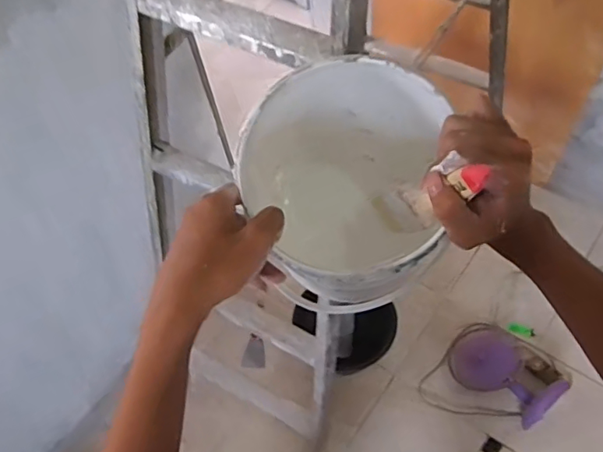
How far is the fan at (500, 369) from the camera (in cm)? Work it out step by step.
Opposite edges: (454, 339), (553, 406)
True span ≈ 32.5 cm
Apparent span = √((553 - 454)² + (406 - 339)²) = 120 px
Focal length ≈ 550 px
Distance = focal length × true span / apparent span = 550 × 32.5 / 120 = 149.0 cm
